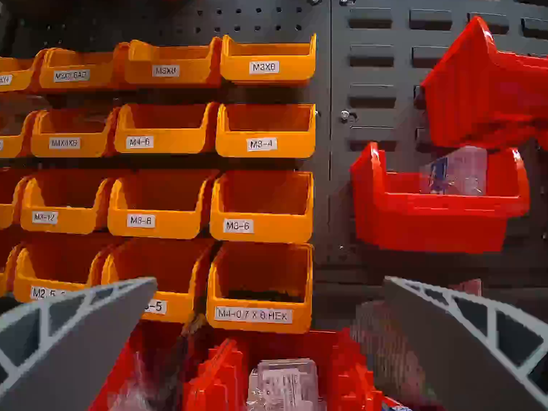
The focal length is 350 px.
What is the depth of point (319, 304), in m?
0.372
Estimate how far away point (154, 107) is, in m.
0.390
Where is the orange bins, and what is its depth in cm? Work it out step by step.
Location: (157, 138)
Opposite edges: (115, 130), (213, 127)
Size in the image = sqrt((213 - 115)^2 + (130 - 127)^2) = 98 px
Physical size ≈ 9.7 cm
Distance = focal length * physical size / size in the image = 350 * 9.7 / 98 = 34.6 cm
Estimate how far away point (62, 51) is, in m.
0.383
